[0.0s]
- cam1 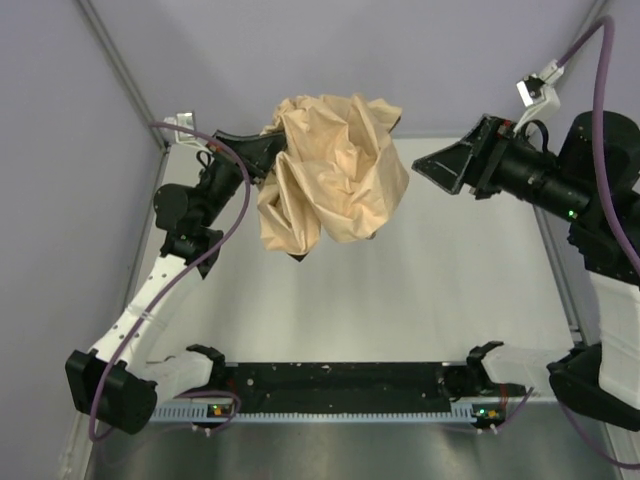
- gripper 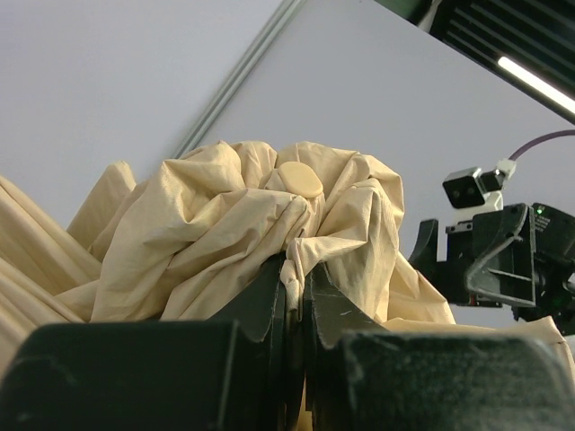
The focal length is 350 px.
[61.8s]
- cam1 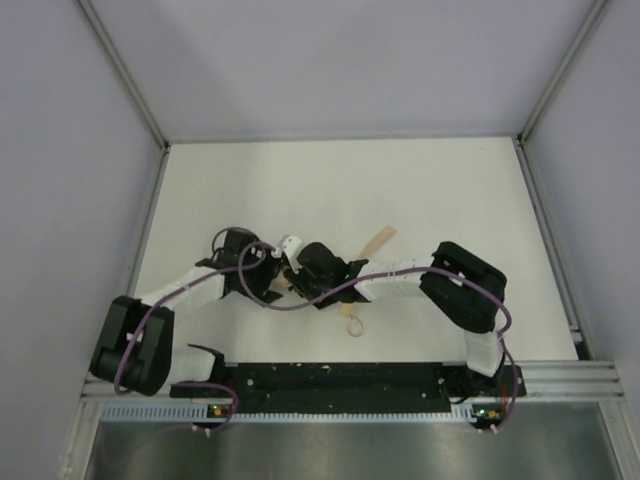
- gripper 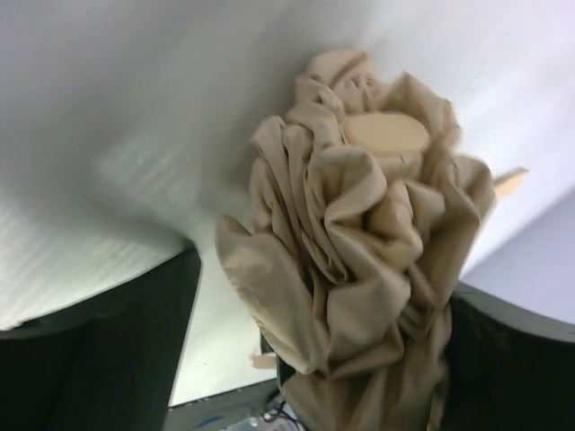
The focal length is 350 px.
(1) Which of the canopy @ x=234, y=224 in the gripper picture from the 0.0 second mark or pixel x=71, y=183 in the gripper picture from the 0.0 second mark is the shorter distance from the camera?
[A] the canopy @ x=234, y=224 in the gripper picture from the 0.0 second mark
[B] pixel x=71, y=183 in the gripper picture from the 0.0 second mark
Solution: A
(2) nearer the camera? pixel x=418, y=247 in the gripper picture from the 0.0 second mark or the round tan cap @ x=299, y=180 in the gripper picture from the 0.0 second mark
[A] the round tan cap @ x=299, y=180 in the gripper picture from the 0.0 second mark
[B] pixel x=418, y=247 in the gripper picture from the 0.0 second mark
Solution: A
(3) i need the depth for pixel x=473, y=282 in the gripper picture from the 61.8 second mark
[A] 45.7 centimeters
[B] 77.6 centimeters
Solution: B
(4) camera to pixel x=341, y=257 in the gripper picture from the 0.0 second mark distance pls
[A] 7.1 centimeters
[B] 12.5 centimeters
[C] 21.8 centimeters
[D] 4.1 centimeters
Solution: B
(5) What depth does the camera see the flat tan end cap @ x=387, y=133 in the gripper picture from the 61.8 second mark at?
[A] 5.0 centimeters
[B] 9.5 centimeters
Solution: B
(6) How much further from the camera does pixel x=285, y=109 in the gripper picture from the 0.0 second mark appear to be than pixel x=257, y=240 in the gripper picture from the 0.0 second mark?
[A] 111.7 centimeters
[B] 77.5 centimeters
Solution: B
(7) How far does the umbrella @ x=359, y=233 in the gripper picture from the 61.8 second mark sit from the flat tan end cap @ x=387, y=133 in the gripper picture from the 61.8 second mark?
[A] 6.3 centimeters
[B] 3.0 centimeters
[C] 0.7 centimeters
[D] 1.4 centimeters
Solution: B
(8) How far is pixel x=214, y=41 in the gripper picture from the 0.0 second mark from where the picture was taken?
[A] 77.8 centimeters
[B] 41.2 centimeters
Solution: A
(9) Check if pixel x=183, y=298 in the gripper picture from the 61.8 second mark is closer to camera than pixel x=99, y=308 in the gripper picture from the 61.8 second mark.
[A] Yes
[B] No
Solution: B
